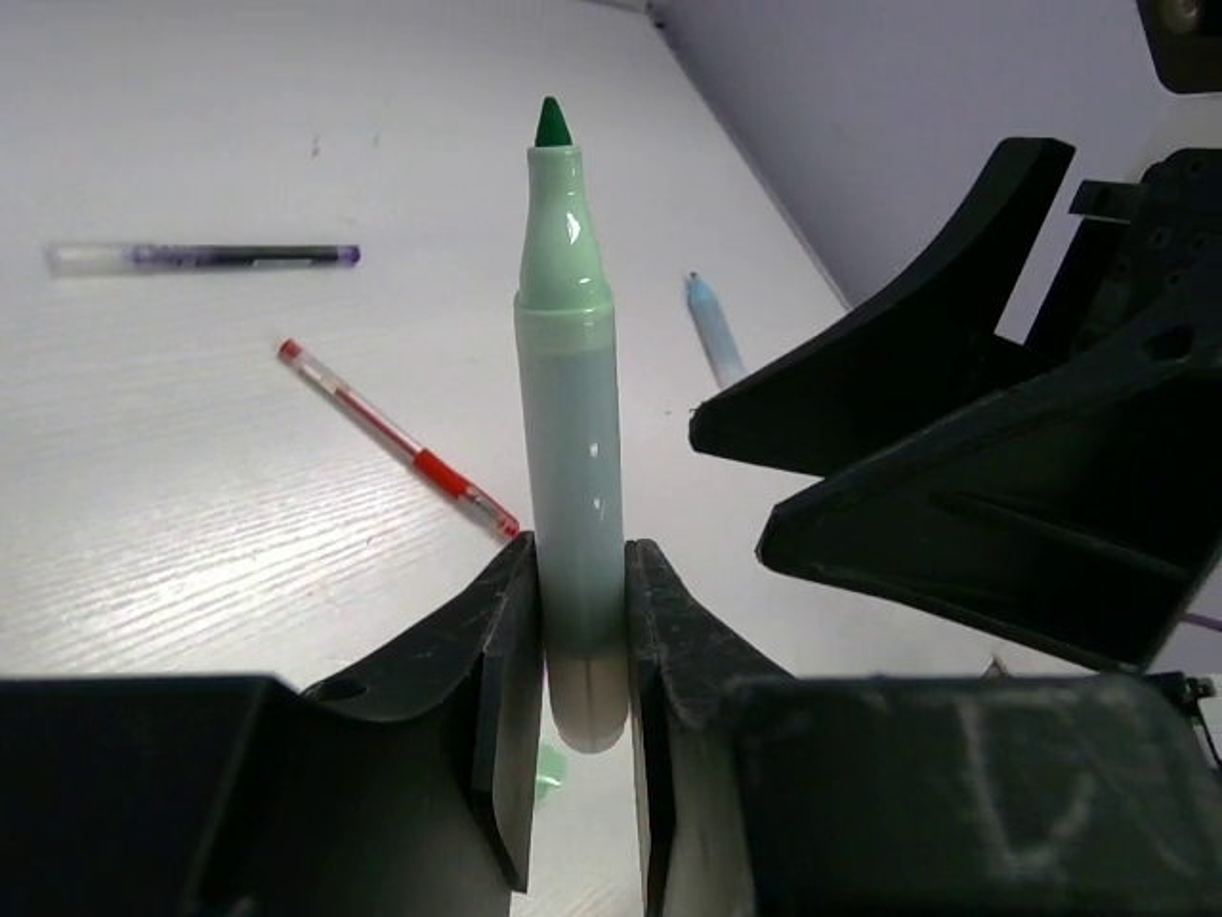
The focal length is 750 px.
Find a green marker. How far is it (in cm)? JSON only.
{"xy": [562, 306], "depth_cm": 9.7}
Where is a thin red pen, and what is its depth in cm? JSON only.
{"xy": [294, 354], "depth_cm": 36.1}
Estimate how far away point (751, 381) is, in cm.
19.8
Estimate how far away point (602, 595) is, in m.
0.115
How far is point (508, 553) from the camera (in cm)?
12.9
